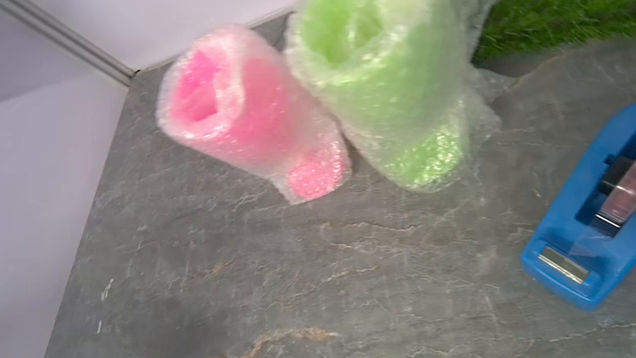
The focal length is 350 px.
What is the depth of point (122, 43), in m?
0.72
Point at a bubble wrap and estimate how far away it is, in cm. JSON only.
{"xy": [236, 109], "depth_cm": 24.2}
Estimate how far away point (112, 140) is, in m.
0.73
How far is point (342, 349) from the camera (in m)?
0.32
